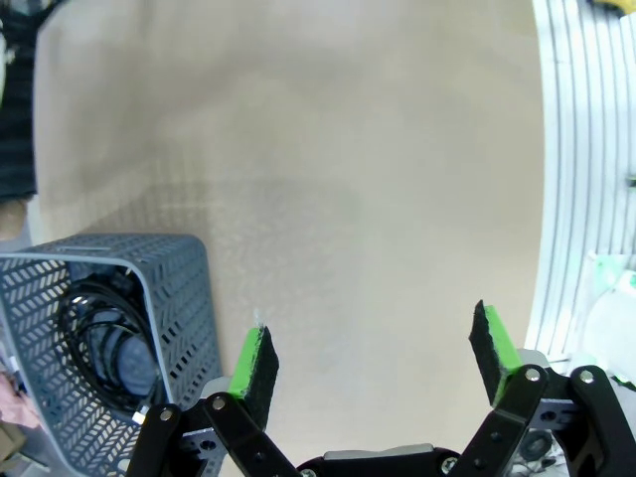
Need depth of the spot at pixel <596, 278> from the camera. 0.45m
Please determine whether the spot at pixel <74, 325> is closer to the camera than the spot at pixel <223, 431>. no
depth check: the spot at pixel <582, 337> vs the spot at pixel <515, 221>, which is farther the spot at pixel <582, 337>
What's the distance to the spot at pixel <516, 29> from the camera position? 0.27m
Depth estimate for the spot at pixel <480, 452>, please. 0.06m
